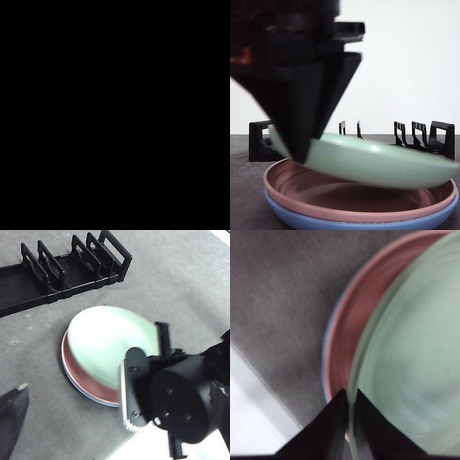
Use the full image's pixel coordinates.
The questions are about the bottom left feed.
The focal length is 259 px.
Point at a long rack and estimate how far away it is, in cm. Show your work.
Location: (29, 285)
Opposite edges: (22, 243), (41, 304)
Span in the image = √((41 - 22)² + (304 - 243)²) = 64 px
Real span ≈ 13.1 cm
Depth = focal length × real span / span in the image = 259 × 13.1 / 64 = 53.0 cm
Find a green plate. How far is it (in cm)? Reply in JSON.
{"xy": [108, 342], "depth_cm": 49.8}
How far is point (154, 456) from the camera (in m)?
0.43
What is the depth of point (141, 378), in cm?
25.6
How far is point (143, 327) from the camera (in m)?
0.54
